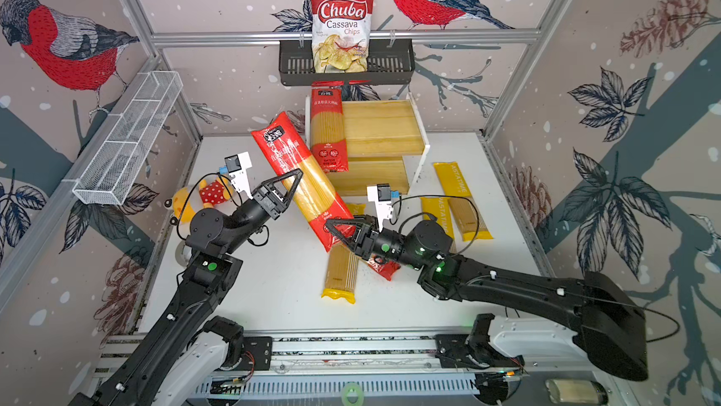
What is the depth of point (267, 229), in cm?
60.7
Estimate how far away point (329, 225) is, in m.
0.623
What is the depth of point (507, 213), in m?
1.012
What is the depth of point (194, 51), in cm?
100.7
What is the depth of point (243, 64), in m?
1.041
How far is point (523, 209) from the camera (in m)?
1.061
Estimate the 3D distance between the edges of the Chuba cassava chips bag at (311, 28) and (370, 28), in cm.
17.0
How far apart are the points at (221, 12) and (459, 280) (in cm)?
93.8
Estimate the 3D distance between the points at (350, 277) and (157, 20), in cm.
94.9
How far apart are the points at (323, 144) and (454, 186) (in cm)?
58.3
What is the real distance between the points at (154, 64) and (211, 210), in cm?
67.8
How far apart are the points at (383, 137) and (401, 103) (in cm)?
14.6
